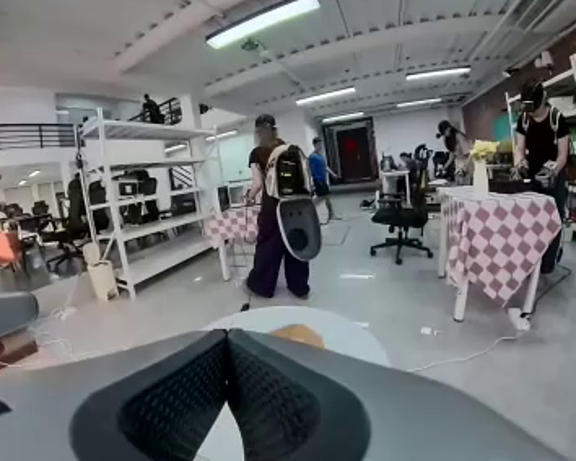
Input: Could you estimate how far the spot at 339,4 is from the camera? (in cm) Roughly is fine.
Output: ~223 centimetres
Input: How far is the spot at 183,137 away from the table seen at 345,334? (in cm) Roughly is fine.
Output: ~378 centimetres
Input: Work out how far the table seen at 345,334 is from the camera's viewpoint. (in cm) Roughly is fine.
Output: ~60 centimetres
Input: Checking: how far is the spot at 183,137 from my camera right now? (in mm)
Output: ~3462 millimetres
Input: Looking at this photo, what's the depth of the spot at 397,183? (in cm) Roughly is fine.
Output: ~588 centimetres
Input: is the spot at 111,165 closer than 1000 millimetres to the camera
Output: no
